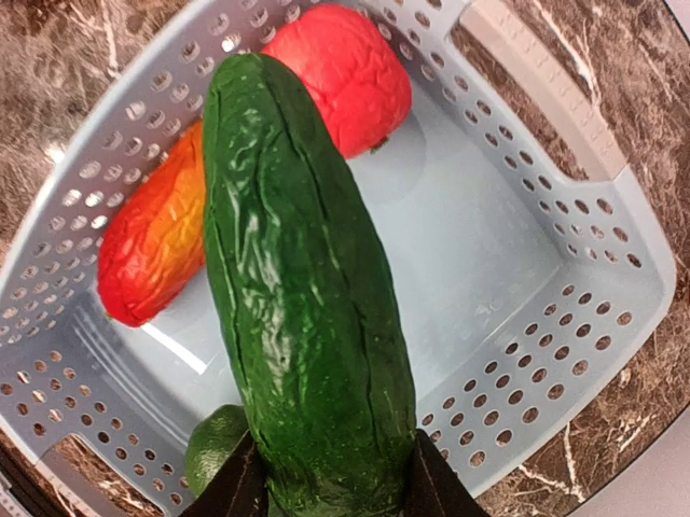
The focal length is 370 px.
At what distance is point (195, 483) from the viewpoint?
0.516ft

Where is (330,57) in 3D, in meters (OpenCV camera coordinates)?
(-0.002, -0.074, 0.122)

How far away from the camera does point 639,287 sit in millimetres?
122

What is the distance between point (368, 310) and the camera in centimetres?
6.8

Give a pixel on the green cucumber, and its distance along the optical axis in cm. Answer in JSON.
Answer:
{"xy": [302, 291], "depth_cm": 6.2}

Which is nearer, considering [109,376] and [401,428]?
[401,428]

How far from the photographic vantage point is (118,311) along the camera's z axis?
163 mm

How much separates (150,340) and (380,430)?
0.595 ft

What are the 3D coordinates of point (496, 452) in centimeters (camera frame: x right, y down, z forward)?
(6.8, 8.1, 13.1)

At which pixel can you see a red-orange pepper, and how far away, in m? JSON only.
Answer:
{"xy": [151, 239], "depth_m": 0.148}

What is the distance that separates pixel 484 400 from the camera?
0.537 feet

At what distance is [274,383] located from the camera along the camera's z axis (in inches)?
2.52

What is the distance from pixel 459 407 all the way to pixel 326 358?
5.57 inches

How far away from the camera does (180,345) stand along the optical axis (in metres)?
0.20

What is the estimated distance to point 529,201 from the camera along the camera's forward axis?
6.95 inches

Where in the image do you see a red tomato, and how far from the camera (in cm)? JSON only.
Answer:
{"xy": [347, 73], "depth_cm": 12.4}

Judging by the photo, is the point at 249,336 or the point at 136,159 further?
the point at 136,159

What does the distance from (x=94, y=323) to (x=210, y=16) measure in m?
0.19

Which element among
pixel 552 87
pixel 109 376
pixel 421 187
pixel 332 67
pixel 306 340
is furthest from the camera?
pixel 109 376

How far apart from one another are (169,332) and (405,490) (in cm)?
17.7
